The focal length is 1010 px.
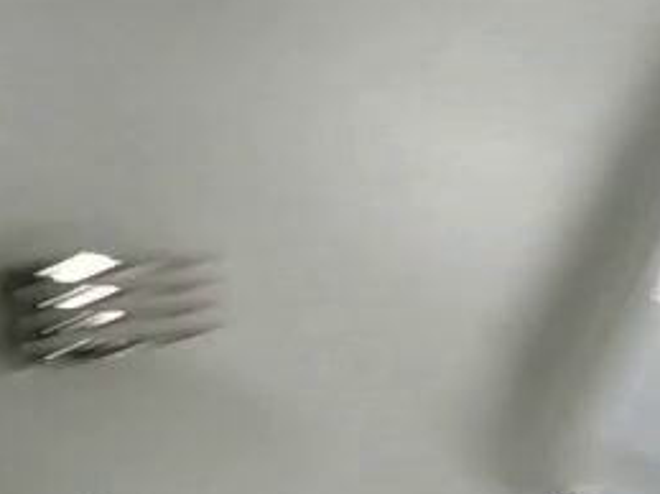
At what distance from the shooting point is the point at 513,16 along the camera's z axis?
28.2 cm

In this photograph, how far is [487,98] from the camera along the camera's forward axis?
0.282 m

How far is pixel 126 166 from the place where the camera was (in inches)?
10.66

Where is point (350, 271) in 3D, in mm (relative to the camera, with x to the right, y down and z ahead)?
(6, 7, 280)

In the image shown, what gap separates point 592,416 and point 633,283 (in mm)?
40

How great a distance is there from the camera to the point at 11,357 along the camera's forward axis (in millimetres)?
269

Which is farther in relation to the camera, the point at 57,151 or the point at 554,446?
the point at 554,446

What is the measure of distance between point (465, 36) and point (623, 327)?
0.093 meters

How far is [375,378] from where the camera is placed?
283 mm

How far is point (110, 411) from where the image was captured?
0.274 meters

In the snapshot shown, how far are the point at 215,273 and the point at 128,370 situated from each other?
35mm

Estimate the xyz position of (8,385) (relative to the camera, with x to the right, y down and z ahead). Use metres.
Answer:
(-0.086, 0.037, 0.270)

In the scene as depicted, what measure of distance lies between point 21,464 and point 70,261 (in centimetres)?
5.7

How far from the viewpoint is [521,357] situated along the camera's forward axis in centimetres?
28.8

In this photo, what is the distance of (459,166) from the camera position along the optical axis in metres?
0.283

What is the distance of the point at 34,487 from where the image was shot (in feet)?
0.894

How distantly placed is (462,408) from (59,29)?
0.148 m

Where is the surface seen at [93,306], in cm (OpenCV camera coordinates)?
(-6.3, 1.6, 27.0)

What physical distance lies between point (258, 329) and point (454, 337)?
5.6cm
